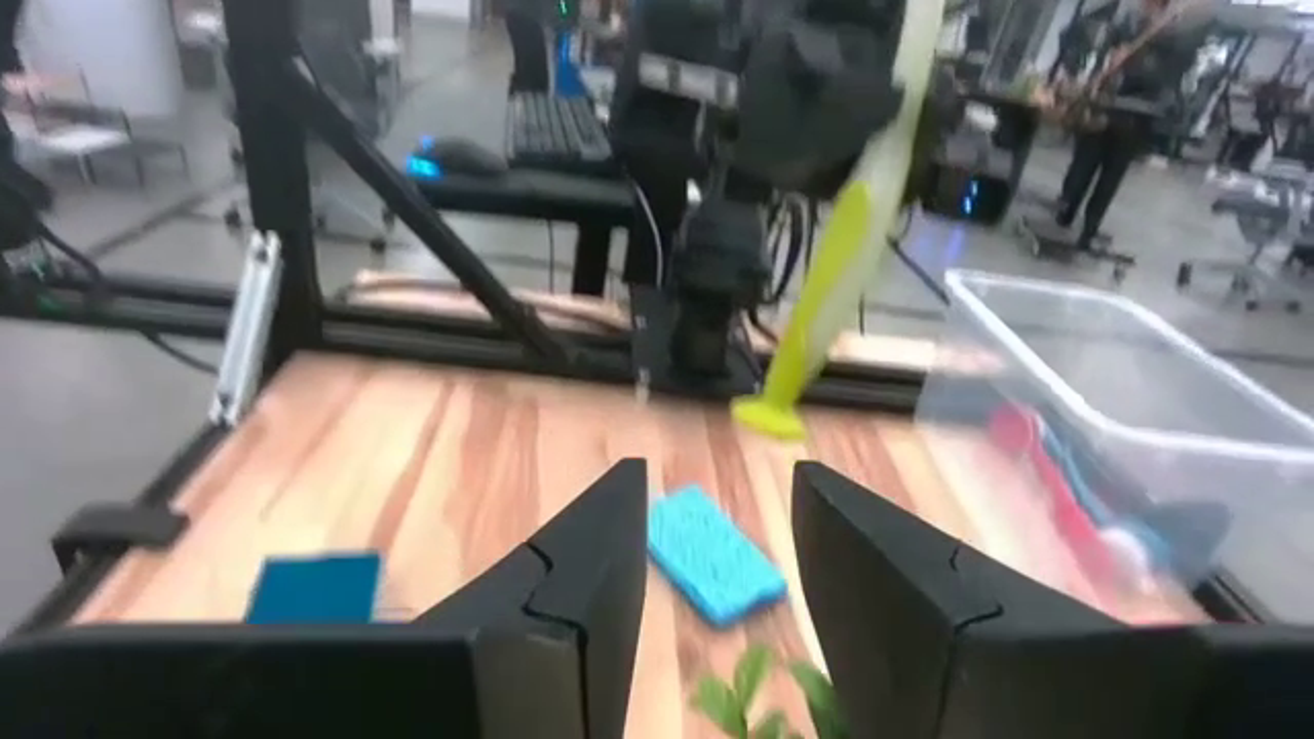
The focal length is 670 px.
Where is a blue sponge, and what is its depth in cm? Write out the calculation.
Location: (713, 563)
Endpoints: (657, 503), (755, 608)
Span in pixels = √((755 - 657)² + (608 - 503)²) = 144 px
Real span ≈ 10.1 cm
Distance = focal length × real span / span in pixels = 670 × 10.1 / 144 = 47.0 cm
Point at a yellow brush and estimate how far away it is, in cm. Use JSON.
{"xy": [851, 249], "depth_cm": 27.9}
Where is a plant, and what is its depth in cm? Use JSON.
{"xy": [723, 698], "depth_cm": 25.9}
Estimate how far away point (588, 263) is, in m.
1.036
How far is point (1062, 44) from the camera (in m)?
4.150
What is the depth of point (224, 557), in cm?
40.1
